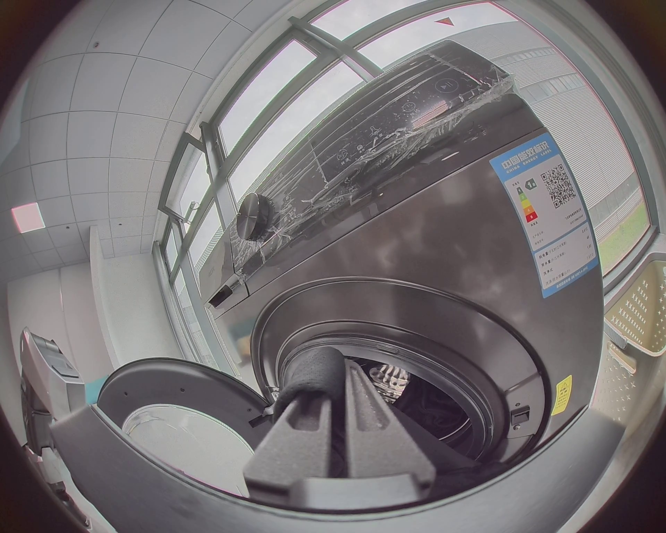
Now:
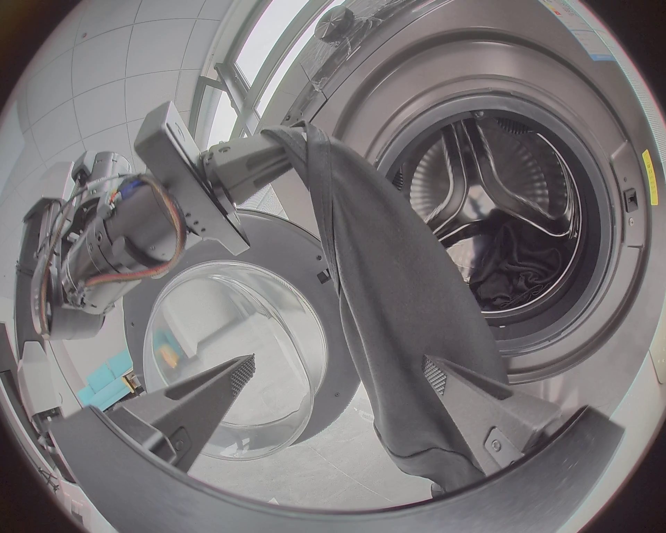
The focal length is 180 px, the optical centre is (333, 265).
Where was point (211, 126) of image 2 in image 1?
[187, 182]
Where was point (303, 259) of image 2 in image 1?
[237, 410]
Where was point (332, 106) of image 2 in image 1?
[253, 302]
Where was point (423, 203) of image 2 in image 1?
hidden
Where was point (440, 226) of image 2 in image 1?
hidden
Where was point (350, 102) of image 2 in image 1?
[266, 307]
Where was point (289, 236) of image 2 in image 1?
[225, 393]
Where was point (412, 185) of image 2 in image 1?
hidden
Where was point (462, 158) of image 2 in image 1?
hidden
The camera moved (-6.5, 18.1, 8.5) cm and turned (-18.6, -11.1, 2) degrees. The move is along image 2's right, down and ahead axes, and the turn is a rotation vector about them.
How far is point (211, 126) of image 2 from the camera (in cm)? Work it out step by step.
In image 1: (187, 182)
Lens distortion: too large to triangulate
Depth by eye ~ 178.1 cm
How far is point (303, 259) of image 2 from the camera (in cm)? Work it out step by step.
In image 1: (237, 410)
Lens distortion: too large to triangulate
Depth by eye ~ 26.0 cm
